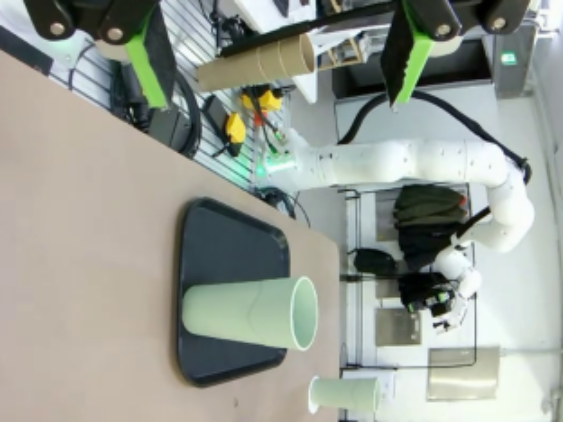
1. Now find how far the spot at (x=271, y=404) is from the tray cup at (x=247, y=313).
351 mm.
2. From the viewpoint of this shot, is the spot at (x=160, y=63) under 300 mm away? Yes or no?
Yes.
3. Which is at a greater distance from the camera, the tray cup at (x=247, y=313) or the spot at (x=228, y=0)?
The spot at (x=228, y=0).
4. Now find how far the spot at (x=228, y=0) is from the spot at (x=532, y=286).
4325 mm.
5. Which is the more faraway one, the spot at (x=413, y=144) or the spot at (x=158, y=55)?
The spot at (x=413, y=144).
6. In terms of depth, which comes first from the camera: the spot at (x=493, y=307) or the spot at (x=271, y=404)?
The spot at (x=271, y=404).
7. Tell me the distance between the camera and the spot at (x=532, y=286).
3696 mm.
